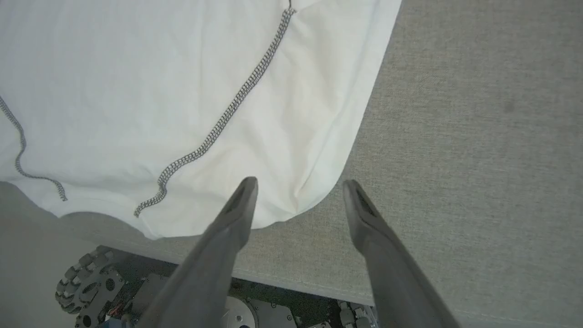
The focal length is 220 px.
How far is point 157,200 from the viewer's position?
187 millimetres

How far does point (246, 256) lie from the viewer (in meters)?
0.17

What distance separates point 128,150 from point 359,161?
0.19 metres

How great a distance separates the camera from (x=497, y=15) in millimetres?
137

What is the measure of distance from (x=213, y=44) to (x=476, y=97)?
0.623 feet

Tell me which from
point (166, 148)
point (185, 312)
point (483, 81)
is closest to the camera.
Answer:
point (185, 312)

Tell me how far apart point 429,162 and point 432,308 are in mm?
107

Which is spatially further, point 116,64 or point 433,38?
point 116,64

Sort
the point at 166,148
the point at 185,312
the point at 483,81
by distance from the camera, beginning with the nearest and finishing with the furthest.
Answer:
the point at 185,312, the point at 483,81, the point at 166,148

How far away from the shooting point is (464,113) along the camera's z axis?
138mm

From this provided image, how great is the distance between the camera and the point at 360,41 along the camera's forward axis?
153 mm

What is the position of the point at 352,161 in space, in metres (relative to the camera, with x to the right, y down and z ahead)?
(0.041, -0.002, 0.151)

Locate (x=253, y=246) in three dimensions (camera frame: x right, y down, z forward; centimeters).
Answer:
(-2.8, 6.1, 16.4)

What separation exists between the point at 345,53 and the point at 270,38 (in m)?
0.06

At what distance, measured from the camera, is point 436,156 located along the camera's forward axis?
0.14m

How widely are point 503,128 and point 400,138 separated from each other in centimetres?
6.0

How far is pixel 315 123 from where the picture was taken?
15.6 centimetres

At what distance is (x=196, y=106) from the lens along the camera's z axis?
0.580 feet

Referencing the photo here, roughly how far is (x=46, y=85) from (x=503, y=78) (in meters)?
0.40

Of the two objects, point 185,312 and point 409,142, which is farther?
point 409,142

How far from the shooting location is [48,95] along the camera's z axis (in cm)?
21.9

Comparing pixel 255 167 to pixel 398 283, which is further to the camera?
pixel 255 167

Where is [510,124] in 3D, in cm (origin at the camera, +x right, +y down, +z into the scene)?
(13.3, -2.4, 13.1)
